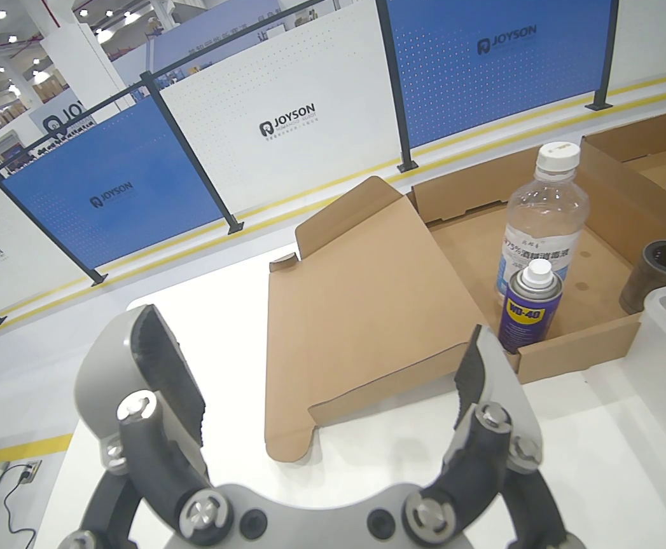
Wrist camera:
the spot at pixel (197, 244) camera depth - 8 feet
dist the spot at pixel (67, 183) to the spot at pixel (429, 331) - 10 feet
the spot at pixel (429, 331) depth value - 1 foot
the spot at pixel (509, 309) distance to camera - 1 foot
distance camera to the spot at pixel (67, 183) - 7 feet
